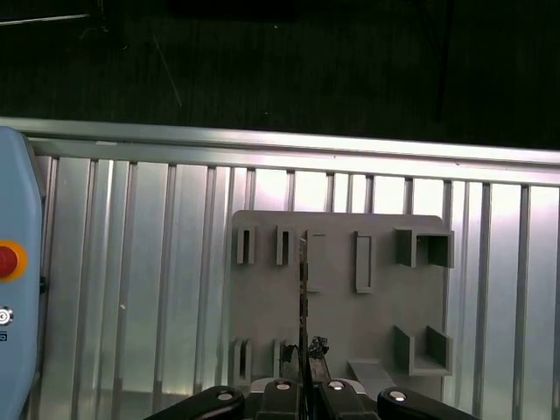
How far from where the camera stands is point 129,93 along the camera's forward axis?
3.735ft

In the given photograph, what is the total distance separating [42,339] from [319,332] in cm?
27.5

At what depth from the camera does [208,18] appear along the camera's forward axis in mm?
1152

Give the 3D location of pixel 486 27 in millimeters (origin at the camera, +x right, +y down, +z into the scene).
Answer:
(711, -639, 1170)

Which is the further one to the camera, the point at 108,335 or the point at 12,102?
the point at 12,102

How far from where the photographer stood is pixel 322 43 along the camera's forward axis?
115.3cm

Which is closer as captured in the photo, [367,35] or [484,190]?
[484,190]

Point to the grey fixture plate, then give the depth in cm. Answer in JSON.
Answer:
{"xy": [350, 324], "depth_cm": 33.7}

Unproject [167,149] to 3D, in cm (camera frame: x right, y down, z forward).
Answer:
(-11.2, -6.6, 34.8)

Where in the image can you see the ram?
[303,289]

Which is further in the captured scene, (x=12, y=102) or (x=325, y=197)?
(x=12, y=102)

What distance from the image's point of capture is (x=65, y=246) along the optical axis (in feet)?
1.124

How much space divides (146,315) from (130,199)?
0.116 metres

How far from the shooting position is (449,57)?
1.159 m

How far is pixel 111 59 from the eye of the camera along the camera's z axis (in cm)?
114.1

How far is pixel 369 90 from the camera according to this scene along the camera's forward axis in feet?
3.761

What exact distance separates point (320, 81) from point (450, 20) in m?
0.408

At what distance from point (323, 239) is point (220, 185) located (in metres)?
0.115

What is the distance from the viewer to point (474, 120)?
1150 mm
